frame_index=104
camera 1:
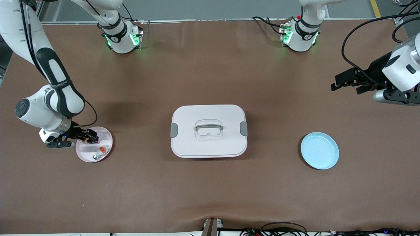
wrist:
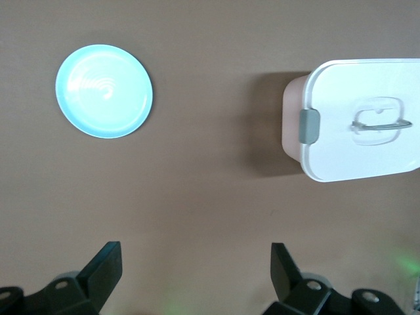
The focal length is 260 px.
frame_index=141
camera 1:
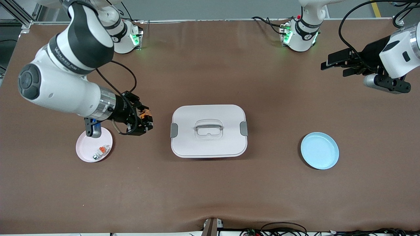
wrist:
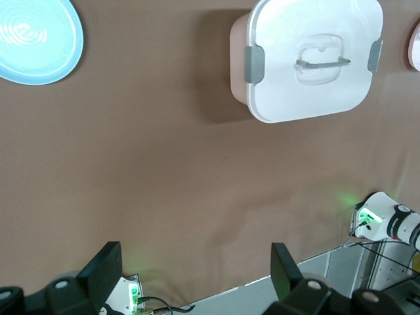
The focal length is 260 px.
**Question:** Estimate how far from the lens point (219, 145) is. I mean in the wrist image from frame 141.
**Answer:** 26.8 in.

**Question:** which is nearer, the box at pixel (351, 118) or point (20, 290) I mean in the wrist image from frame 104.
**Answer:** Point (20, 290).

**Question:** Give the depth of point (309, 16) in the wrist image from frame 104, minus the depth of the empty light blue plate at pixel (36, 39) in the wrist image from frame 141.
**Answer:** 5.1 in.

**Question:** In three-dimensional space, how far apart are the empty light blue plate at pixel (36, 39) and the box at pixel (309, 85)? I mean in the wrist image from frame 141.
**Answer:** 20.8 in.

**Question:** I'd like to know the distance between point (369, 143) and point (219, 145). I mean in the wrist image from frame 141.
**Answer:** 23.3 in.

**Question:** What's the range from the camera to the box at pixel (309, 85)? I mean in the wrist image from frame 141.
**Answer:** 20.8 in.

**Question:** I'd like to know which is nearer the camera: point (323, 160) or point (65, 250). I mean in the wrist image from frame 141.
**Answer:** Point (65, 250).

